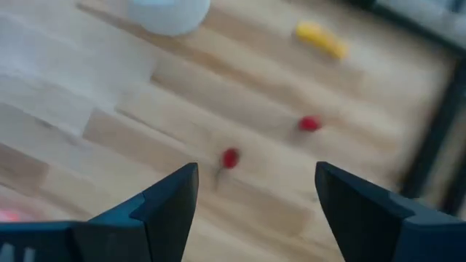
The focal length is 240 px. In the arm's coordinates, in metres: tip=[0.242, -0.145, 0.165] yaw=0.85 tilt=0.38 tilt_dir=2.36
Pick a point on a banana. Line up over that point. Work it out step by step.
Banana: at (320, 38)
Spot straight below the gripper: (242, 149)
Gap right in the image ~ 0.098 m
Gap up in the image ~ 0.139 m
Image right, in the arm's axes = (cos(yaw), sin(yaw)) = (cos(0.85), sin(0.85)) = (0.660, 0.751)
Image up, in the arm's axes = (-sin(yaw), cos(yaw)) = (-0.751, 0.660)
Move = gap right * image right + gap up * image up = 0.098 * (0.660, 0.751) + 0.139 * (-0.751, 0.660) = (-0.040, 0.165) m
Goal = tip + move = (0.242, -0.145) + (-0.040, 0.165) = (0.202, 0.020) m
Distance to move = sqrt((-0.040)**2 + 0.165**2) = 0.170 m
Lined up before the move (within 0.02 m)? 0.170 >= 0.02, so no
